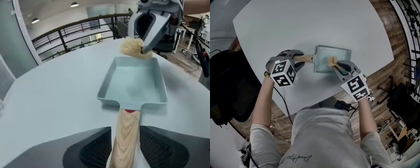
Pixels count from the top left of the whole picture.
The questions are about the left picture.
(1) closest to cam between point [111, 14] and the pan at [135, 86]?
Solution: the pan at [135, 86]
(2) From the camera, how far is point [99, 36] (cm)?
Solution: 257.6 cm
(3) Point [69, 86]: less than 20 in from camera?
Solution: yes
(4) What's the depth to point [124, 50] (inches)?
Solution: 6.0 in
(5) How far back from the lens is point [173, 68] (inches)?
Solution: 9.6 in
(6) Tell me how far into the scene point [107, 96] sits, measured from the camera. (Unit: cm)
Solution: 22.6 cm
